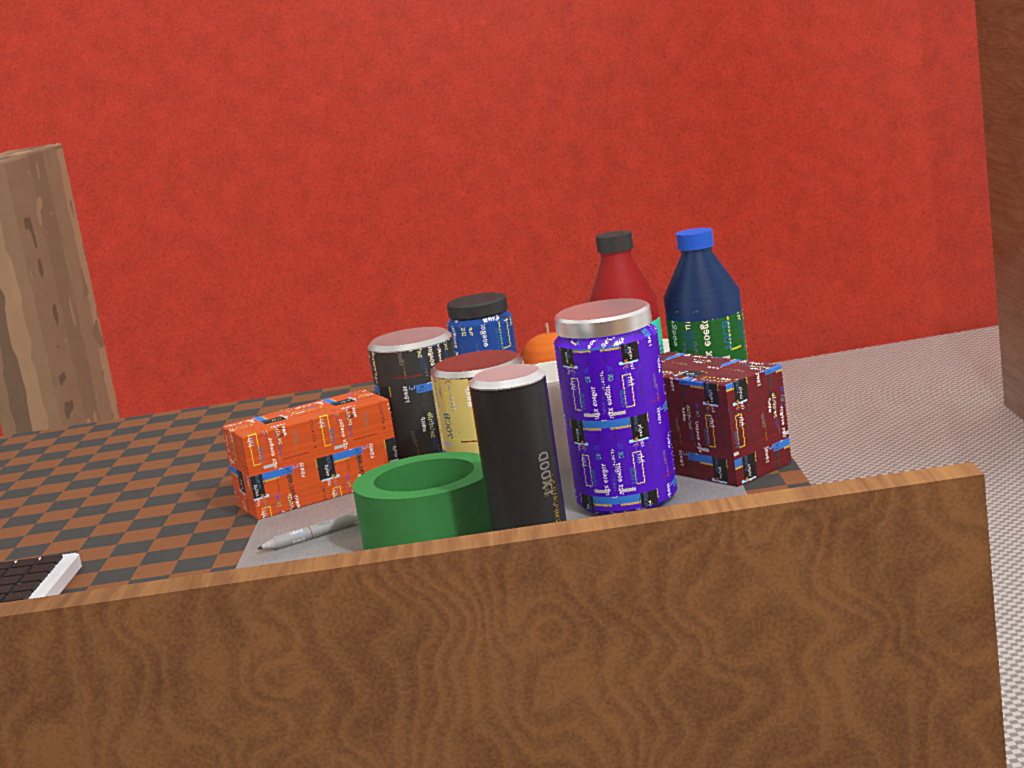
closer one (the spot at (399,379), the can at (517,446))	the can at (517,446)
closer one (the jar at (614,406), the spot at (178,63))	the jar at (614,406)
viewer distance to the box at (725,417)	117.3 centimeters
